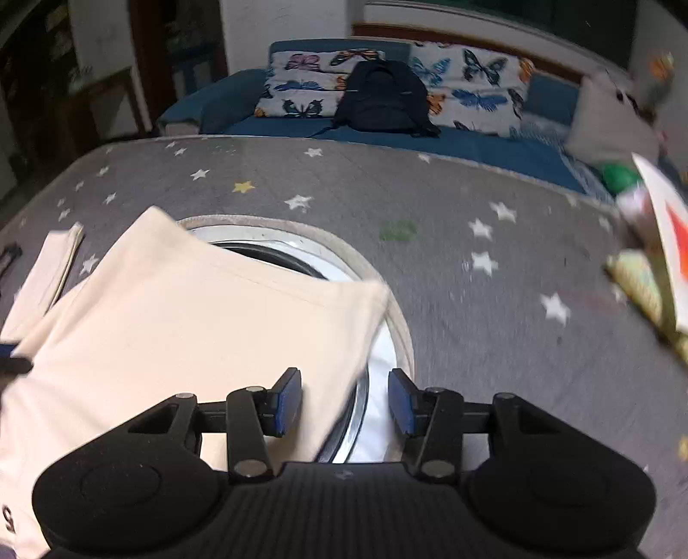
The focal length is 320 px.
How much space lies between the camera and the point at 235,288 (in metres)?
0.225

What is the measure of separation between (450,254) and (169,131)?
137.0cm

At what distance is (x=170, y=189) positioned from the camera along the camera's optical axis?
329mm

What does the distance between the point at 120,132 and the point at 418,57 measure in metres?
2.546

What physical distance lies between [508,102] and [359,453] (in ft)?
5.199

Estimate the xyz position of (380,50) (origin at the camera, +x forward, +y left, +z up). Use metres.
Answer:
(1.218, -0.179, 1.225)

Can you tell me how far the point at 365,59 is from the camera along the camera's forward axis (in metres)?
1.230

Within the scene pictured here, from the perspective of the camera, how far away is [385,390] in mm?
181

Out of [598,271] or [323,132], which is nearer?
[598,271]

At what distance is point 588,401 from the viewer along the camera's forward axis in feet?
0.533

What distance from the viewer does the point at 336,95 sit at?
4.184 feet

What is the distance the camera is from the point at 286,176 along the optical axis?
331 mm

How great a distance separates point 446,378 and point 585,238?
9.80 inches

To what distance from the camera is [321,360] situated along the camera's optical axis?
189mm

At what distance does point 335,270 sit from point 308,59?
159.4cm

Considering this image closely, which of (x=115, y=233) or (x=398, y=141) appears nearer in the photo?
(x=115, y=233)

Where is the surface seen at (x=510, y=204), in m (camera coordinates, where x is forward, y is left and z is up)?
(0.301, -0.179, 0.101)

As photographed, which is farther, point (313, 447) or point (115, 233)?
point (115, 233)

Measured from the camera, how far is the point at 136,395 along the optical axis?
169 millimetres

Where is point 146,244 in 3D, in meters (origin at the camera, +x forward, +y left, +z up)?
(0.237, 0.172, 0.047)

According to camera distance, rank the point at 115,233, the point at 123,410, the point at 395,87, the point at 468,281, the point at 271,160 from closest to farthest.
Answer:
the point at 123,410, the point at 468,281, the point at 115,233, the point at 271,160, the point at 395,87

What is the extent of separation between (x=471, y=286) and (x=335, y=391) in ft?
0.423

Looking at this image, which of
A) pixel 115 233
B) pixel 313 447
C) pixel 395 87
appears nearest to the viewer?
pixel 313 447
